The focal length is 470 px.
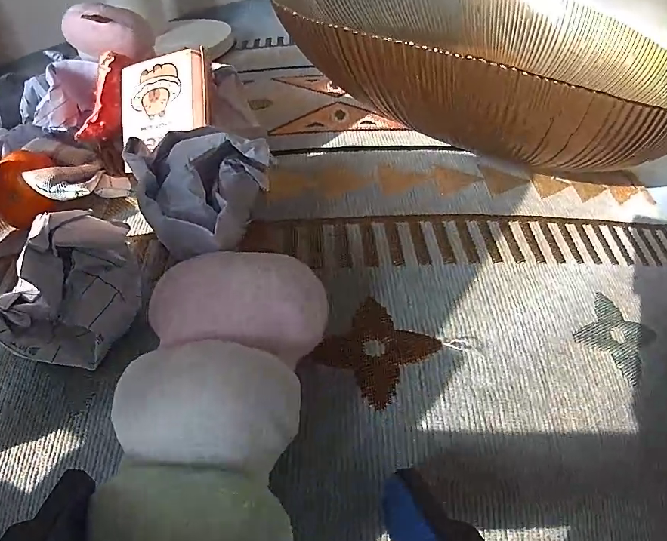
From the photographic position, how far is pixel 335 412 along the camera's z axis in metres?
0.136

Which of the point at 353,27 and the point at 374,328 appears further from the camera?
the point at 353,27

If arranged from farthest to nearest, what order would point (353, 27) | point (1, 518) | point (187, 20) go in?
1. point (187, 20)
2. point (353, 27)
3. point (1, 518)

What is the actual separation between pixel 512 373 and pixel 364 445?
5.8 centimetres

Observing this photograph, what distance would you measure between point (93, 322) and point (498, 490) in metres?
0.142

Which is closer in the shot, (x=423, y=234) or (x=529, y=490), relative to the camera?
(x=529, y=490)

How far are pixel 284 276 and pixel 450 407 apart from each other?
0.213 ft

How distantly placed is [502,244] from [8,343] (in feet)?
0.643

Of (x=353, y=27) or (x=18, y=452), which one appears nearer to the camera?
(x=18, y=452)

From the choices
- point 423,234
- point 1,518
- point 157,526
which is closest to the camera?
point 157,526

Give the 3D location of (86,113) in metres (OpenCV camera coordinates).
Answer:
(-0.131, -0.094, 0.225)

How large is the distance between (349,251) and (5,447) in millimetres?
148

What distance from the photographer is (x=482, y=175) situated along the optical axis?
227 millimetres

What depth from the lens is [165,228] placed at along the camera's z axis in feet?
0.483

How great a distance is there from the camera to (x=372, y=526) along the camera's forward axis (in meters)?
0.111

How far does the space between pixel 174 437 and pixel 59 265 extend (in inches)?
3.19

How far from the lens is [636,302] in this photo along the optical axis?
17.2 cm

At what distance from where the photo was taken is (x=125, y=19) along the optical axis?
19.9 cm

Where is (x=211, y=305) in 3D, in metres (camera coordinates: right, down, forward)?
(-0.034, 0.010, 0.128)

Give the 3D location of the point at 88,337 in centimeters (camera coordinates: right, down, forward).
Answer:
(-8.5, 2.2, 14.5)

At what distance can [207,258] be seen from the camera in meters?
0.141

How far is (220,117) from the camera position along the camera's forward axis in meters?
0.219

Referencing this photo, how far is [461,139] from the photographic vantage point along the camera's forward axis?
0.663ft
